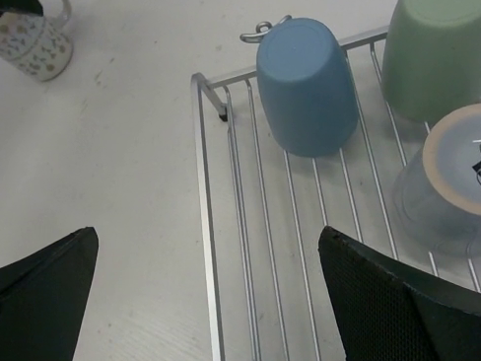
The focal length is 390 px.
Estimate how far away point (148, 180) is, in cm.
46.0
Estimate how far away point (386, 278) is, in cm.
9.2
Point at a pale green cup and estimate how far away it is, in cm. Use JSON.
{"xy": [445, 29], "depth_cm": 22.8}
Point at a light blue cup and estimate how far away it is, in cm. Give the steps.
Pixel: (305, 81)
Edge pixels: (261, 100), (349, 72)
Apparent size = sqrt((349 - 261)^2 + (100 - 72)^2) = 92 px
True size: about 6.4 cm
Depth = focal length * true size / apparent size = 390 * 6.4 / 92 = 27.1 cm
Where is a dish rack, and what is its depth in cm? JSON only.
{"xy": [287, 196], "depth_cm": 38.9}
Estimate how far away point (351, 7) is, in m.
0.426
